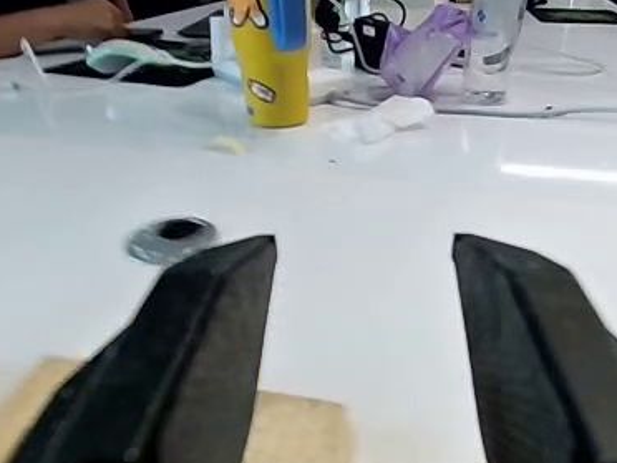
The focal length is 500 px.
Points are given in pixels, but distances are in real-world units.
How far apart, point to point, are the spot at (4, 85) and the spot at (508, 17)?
67.0 cm
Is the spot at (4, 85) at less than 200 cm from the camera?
yes
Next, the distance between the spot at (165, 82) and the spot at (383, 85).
30.7 cm
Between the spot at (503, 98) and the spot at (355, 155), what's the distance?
26.4 cm
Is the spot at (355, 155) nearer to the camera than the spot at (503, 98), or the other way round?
the spot at (355, 155)
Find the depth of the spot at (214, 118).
58.2 cm
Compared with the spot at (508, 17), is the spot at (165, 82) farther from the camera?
yes
